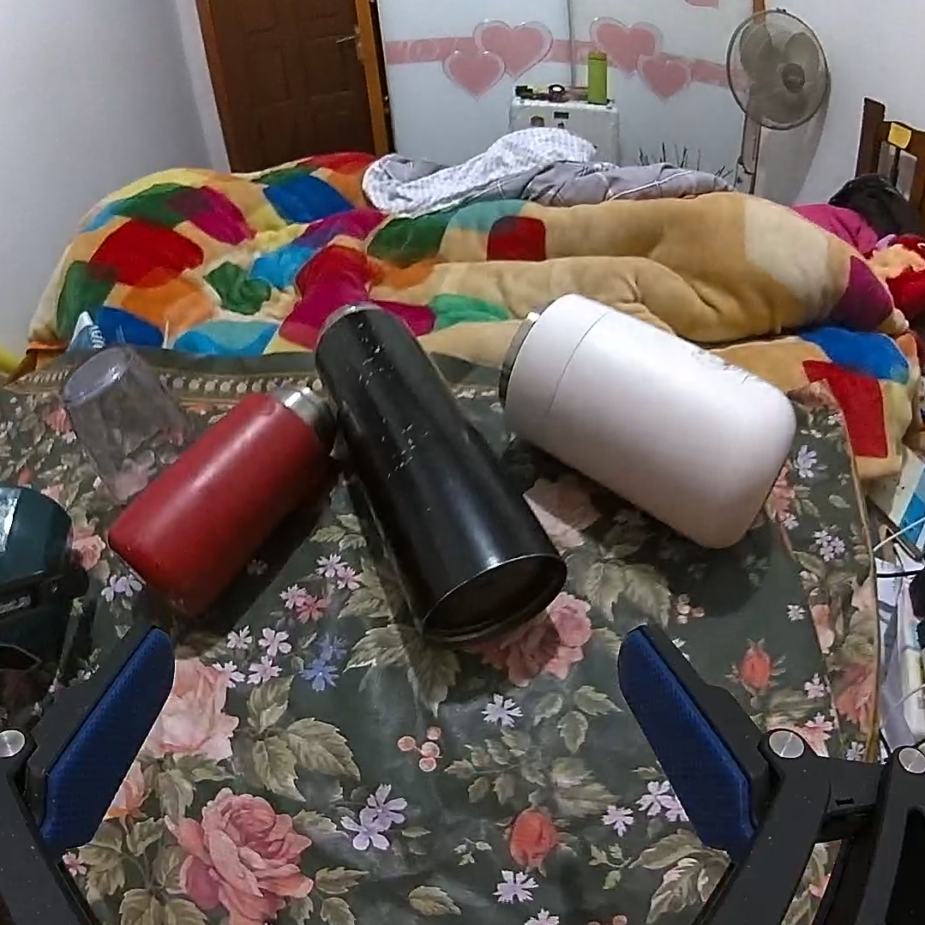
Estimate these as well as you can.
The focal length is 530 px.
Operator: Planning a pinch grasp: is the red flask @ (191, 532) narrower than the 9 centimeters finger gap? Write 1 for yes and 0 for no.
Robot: 1
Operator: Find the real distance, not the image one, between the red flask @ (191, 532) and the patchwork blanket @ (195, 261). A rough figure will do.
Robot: 59 centimeters.
